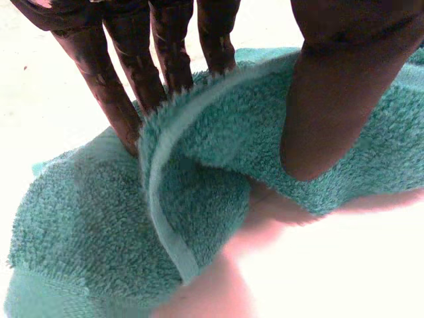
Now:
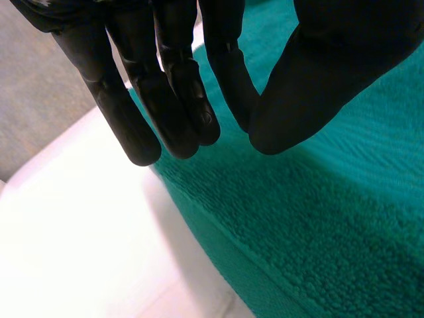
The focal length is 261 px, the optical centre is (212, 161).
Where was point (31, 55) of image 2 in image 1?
out of view
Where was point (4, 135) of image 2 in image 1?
out of view
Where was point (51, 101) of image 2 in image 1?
out of view
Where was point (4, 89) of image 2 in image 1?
out of view
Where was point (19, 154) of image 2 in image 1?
out of view
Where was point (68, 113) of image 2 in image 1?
out of view
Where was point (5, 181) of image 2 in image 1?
out of view
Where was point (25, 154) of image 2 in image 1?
out of view
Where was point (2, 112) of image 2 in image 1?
out of view
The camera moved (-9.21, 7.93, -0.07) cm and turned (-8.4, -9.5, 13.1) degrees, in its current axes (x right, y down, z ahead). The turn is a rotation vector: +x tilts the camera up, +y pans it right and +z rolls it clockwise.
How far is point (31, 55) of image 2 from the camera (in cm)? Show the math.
In image 1: out of view, so can't triangulate
Depth ≈ 50.2 cm
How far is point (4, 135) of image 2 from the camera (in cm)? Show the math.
In image 1: out of view, so can't triangulate
Depth ≈ 52.8 cm
